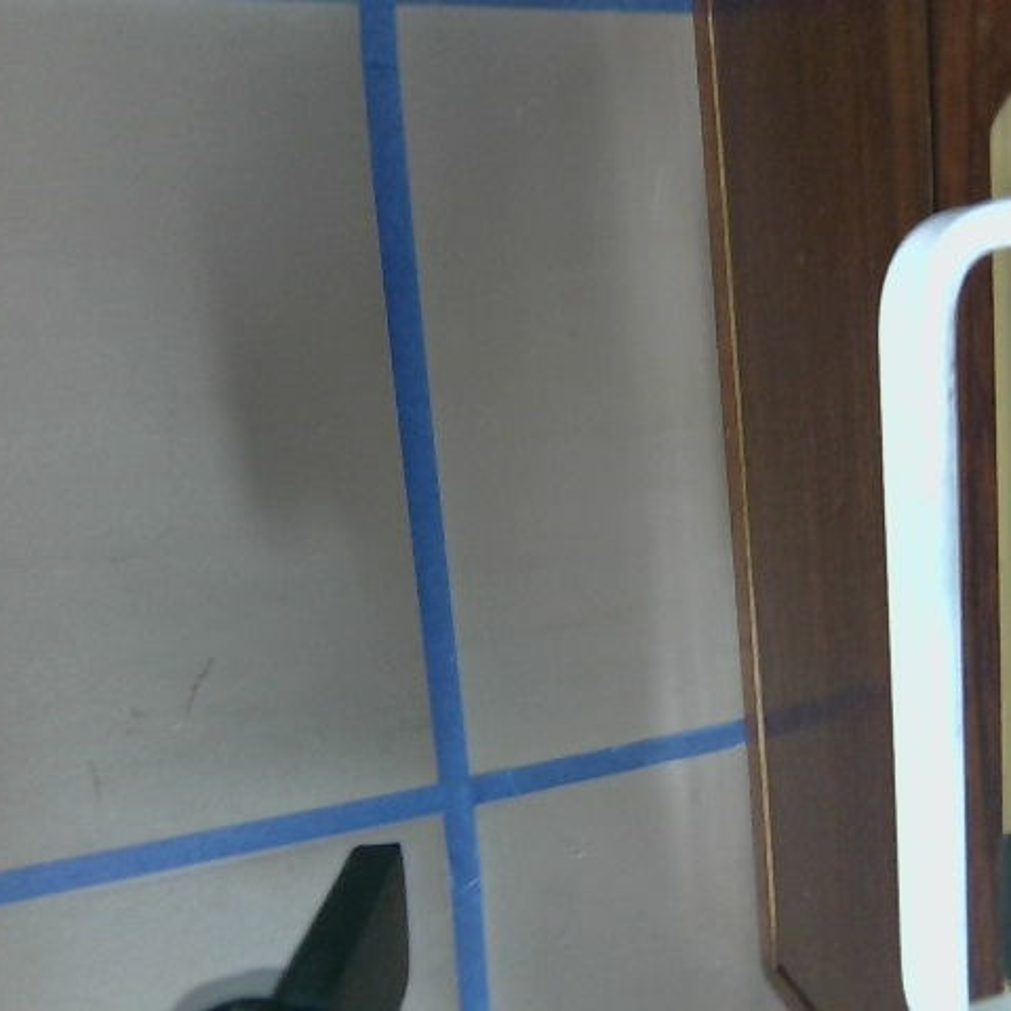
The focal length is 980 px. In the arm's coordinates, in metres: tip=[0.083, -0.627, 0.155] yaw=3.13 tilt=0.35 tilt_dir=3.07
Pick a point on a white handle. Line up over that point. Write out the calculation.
White handle: at (919, 613)
Where the gripper would land: (488, 629)
Gap right in the image ≈ 0.046 m
Gap up in the image ≈ 0.037 m
Image right, in the arm's axes = (cos(yaw), sin(yaw)) = (cos(3.13), sin(3.13)) = (-1.000, 0.012)
Image up, in the arm's axes = (-sin(yaw), cos(yaw)) = (-0.012, -1.000)
Move = gap right · image right + gap up · image up = 0.046 · (-1.000, 0.012) + 0.037 · (-0.012, -1.000) = (-0.046, -0.036) m
New position = tip + move = (0.083, -0.627) + (-0.046, -0.036) = (0.037, -0.663) m
Distance to move = √((-0.046)² + (-0.036)²) = 0.058 m
Lined up already (within 0.02 m)? 0.058 ≥ 0.02, so no
